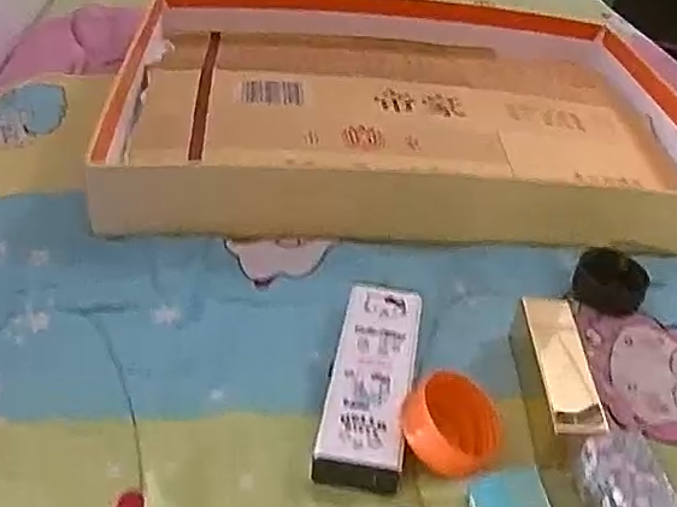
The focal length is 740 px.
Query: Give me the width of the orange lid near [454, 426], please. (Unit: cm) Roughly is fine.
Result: 3 cm
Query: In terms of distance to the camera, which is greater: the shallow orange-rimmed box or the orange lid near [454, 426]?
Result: the shallow orange-rimmed box
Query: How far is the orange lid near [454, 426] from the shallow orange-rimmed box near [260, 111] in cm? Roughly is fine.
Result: 21 cm
